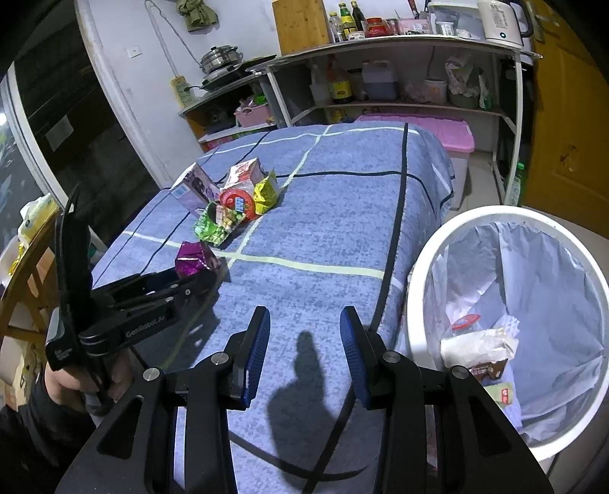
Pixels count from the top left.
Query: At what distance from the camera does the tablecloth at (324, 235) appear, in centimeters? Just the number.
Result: 22.5
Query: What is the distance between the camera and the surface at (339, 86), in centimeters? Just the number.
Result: 95.3
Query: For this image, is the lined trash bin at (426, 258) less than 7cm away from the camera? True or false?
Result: False.
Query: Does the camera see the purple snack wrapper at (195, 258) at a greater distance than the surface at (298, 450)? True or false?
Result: True.
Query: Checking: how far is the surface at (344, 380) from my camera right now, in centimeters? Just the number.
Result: 13.3
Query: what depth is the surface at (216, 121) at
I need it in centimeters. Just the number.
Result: 123.0
